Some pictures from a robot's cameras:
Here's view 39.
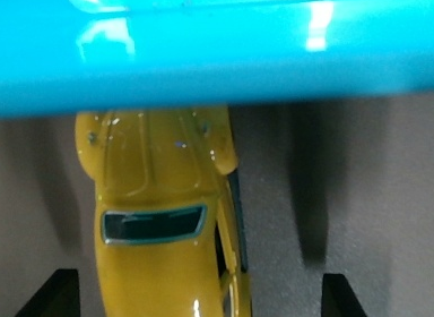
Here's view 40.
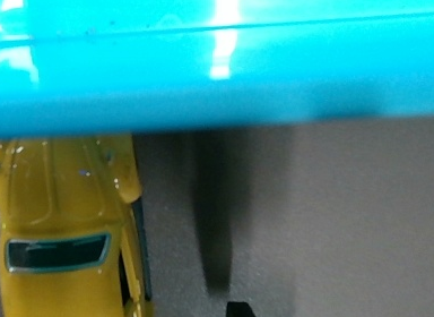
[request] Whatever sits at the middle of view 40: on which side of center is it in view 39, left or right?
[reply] right
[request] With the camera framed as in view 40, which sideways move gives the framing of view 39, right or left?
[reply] left
